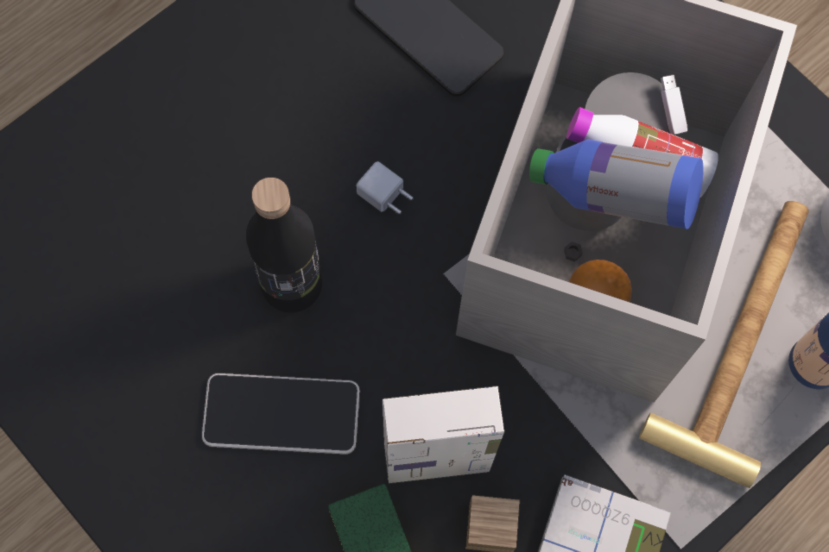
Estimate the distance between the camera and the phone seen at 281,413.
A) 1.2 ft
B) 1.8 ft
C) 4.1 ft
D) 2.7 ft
C
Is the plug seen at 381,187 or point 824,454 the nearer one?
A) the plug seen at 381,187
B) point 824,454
A
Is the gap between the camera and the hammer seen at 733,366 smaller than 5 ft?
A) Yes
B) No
A
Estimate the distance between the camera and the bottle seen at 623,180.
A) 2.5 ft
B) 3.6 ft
B
